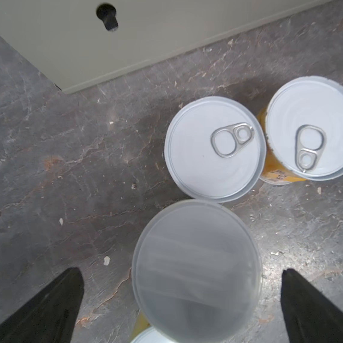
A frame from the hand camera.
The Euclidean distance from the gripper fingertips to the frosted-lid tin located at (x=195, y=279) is 25mm.
